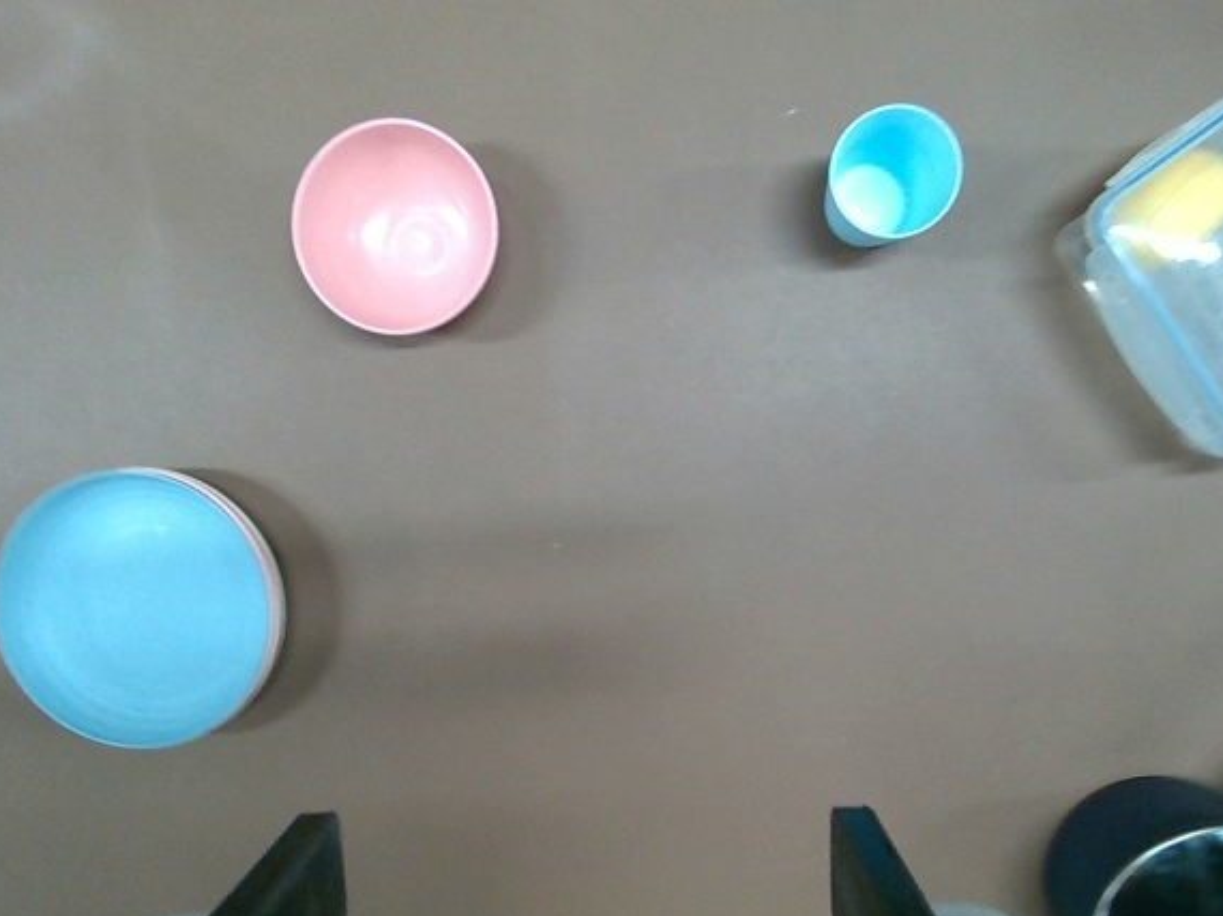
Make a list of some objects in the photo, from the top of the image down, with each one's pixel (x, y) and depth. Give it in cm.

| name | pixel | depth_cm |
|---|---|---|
| blue cup | [895, 172] | 56.4 |
| pink bowl | [395, 222] | 58.2 |

